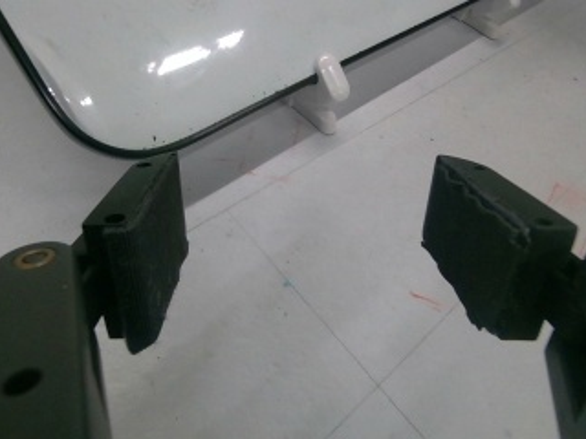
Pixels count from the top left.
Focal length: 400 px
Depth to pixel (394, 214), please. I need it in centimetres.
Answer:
18.6
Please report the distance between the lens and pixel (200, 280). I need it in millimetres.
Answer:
153
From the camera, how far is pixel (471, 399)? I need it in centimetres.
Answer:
14.5
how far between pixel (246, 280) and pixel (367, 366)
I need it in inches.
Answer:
2.2
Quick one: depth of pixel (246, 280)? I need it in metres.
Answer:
0.156
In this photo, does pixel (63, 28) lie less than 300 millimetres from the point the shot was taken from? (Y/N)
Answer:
Y.
